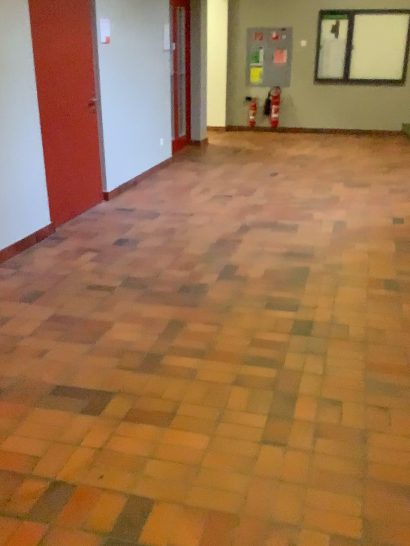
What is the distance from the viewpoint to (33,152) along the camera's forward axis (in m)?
4.71

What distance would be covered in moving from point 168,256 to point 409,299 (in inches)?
69.7

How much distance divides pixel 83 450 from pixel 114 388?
0.47 m

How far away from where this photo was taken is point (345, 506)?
2063mm

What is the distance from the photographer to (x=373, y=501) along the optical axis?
82.3 inches

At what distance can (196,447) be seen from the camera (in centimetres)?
238

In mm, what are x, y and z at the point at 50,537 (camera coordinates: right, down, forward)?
(-507, 867, 1925)

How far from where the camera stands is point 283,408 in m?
2.64

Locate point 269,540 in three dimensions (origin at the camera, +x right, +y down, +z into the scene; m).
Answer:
(0.21, 0.87, 1.92)

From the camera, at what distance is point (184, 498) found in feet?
6.91

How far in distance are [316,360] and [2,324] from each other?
180 centimetres

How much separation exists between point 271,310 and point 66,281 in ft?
4.69

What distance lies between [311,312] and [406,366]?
75 cm

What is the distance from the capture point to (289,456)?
232cm

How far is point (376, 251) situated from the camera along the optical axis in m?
4.65

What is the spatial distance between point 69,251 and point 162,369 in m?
1.98

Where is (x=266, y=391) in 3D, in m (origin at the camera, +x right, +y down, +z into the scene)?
(0.29, 0.56, 2.77)

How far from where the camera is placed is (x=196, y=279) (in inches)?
161
